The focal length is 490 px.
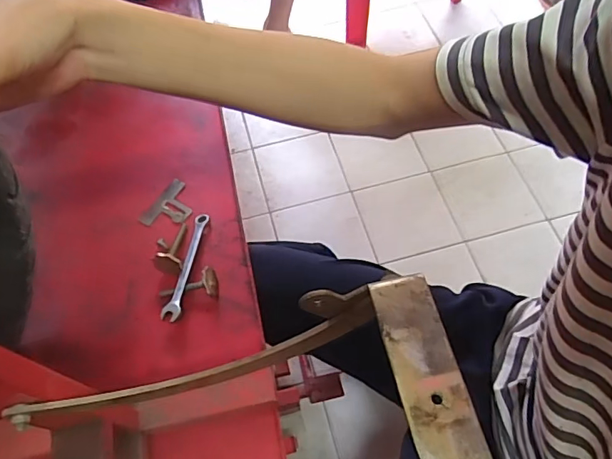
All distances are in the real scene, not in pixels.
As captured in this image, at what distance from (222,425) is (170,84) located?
319mm

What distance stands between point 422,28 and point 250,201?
2.741 ft

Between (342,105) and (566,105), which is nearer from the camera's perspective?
(566,105)

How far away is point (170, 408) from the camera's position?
0.465m

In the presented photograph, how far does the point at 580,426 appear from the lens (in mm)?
400

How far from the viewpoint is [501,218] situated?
45.24 inches

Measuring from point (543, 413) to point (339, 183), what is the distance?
83.3cm

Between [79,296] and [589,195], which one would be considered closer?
[589,195]

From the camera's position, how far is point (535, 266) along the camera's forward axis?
104.0 centimetres

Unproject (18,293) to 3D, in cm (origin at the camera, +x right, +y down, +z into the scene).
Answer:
(-27.1, 6.0, 45.9)

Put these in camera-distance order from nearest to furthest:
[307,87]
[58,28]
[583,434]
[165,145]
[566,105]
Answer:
[58,28], [566,105], [307,87], [583,434], [165,145]

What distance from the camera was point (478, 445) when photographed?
0.208 metres

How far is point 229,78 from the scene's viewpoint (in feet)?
1.106

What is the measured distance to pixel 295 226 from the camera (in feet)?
3.816

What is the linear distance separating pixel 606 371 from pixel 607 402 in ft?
0.100

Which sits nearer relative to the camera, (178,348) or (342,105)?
(342,105)

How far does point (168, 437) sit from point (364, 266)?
29.0 centimetres

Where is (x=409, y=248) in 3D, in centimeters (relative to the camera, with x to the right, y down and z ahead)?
(24.4, 4.4, 114.2)

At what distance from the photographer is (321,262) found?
59.1 centimetres

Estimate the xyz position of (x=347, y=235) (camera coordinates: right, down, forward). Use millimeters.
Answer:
(99, 14, 1156)

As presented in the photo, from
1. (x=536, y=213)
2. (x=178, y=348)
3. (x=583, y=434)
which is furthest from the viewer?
(x=536, y=213)

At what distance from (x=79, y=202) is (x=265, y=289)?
10.74 inches

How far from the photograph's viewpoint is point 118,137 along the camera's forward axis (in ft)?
2.159
